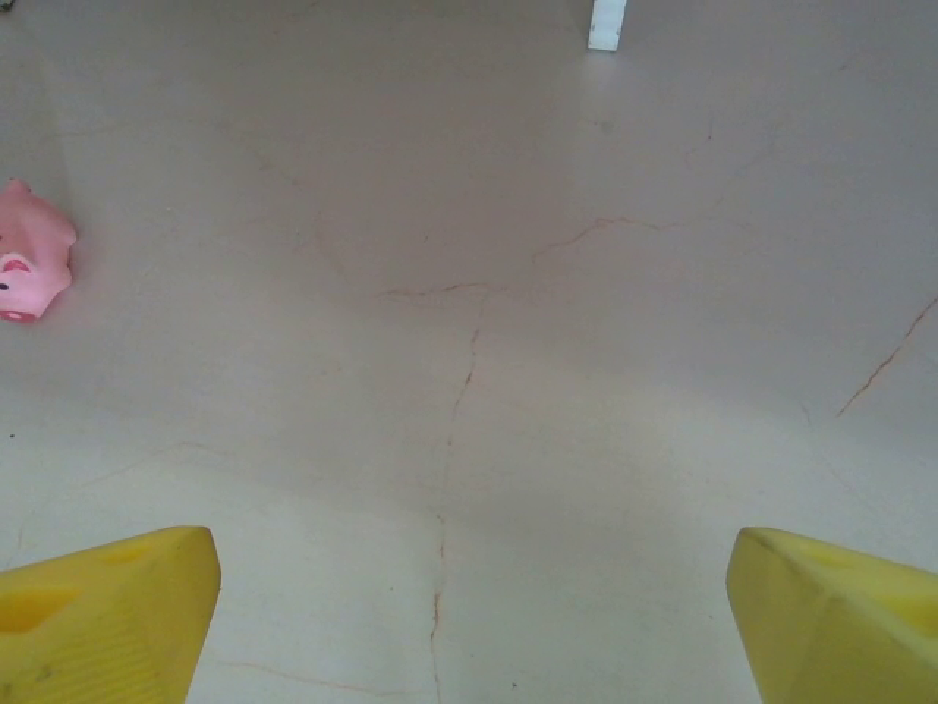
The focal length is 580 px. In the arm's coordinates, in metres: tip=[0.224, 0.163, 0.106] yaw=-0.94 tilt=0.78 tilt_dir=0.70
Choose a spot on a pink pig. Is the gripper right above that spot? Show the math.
Pink pig: at (37, 235)
Spot straight below the gripper: (494, 547)
Gap right in the picture ≈ -0.165 m
Gap up in the picture ≈ 0.107 m
Picture right, in the arm's axes = (cos(yaw), sin(yaw)) = (cos(-0.94), sin(-0.94)) = (0.590, -0.808)
Picture up, in the arm's axes = (-sin(yaw), cos(yaw)) = (0.808, 0.590)
Move = gap right * picture right + gap up * picture up = -0.165 * (0.590, -0.808) + 0.107 * (0.808, 0.590) = (-0.011, 0.196) m
Target = tip + move = (0.224, 0.163) + (-0.011, 0.196) = (0.213, 0.359) m
Length of the move = sqrt((-0.011)^2 + 0.196^2) = 0.196 m
Lined up (within 0.02 m)? 0.196 >= 0.02, so no
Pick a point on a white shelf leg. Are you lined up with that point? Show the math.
White shelf leg: at (610, 25)
Spot straight below the gripper: (494, 547)
Gap right in the picture ≈ 0.048 m
Gap up in the picture ≈ 0.191 m
Picture right, in the arm's axes = (cos(yaw), sin(yaw)) = (cos(-0.94), sin(-0.94)) = (0.590, -0.808)
Picture up, in the arm's axes = (-sin(yaw), cos(yaw)) = (0.808, 0.590)
Move = gap right * picture right + gap up * picture up = 0.048 * (0.590, -0.808) + 0.191 * (0.808, 0.590) = (0.183, 0.074) m
Target = tip + move = (0.224, 0.163) + (0.183, 0.074) = (0.407, 0.237) m
Length of the move = sqrt(0.183^2 + 0.074^2) = 0.197 m
Lined up (within 0.02 m)? 0.197 >= 0.02, so no
